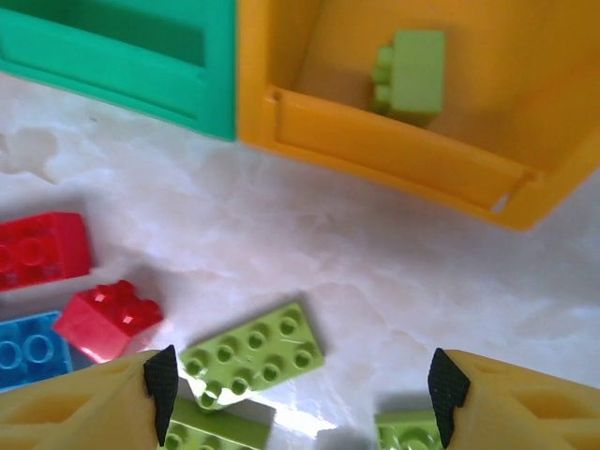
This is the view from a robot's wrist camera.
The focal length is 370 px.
- From the tips of the fingers, how far is it to the green container at pixel [157, 58] in m?
- Around 0.122m.
- What left/right and up/down correction puts the orange bin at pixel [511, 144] dead ahead of the jaws in m?
- Right: 0.089m, up: 0.037m.
- Does the end effector need a leftward or rightward shift to align with the lime green lego at pixel [274, 349]?
- Left.
- my fingertips and the red lego at pixel [100, 321]: how far apart in m?
- Around 0.105m.
